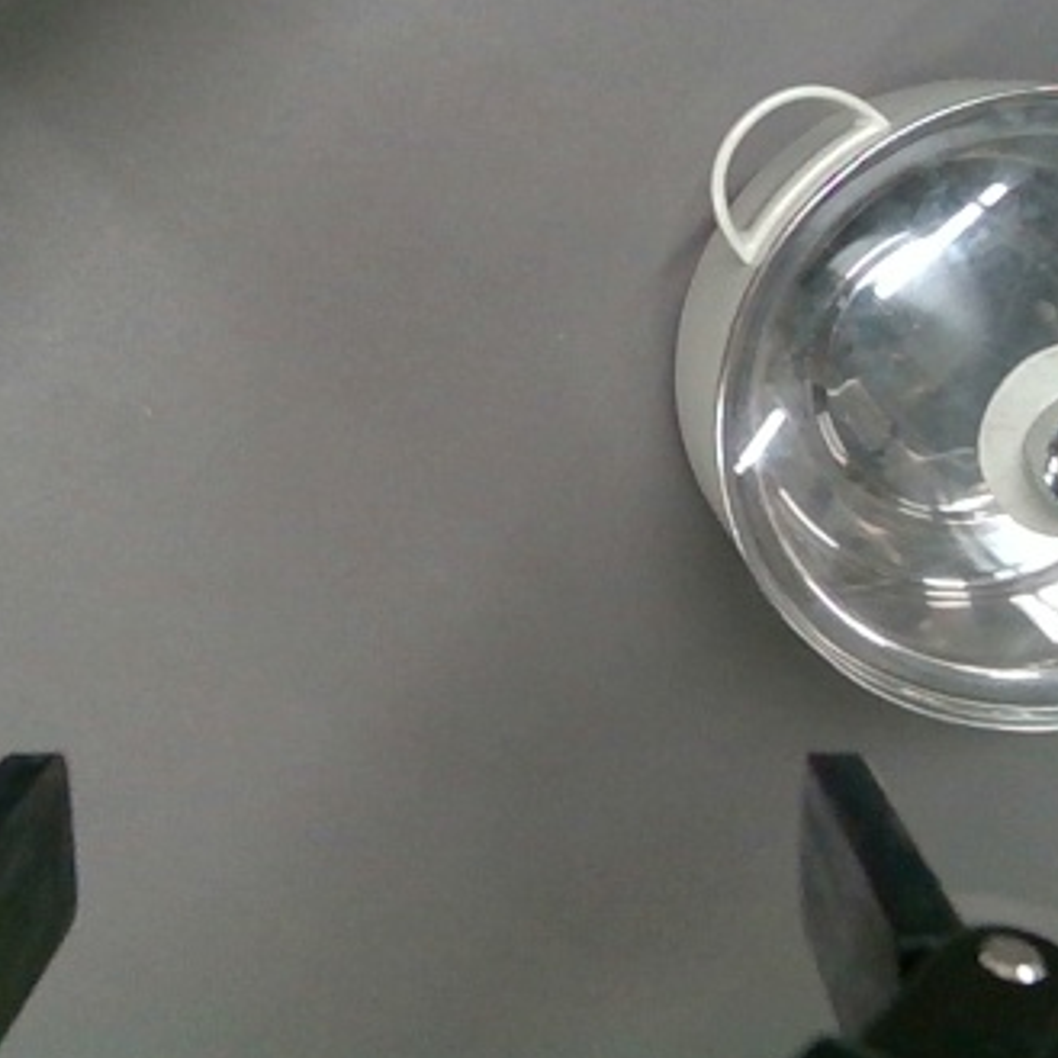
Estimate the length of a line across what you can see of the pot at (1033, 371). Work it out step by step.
Actual size: about 23.8 cm
Opposite edges: (1029, 85), (1029, 728)
Size in the image = 728 - 85 = 643 px
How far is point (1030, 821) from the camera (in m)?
0.62
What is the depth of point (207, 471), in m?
0.60
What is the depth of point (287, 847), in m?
0.64
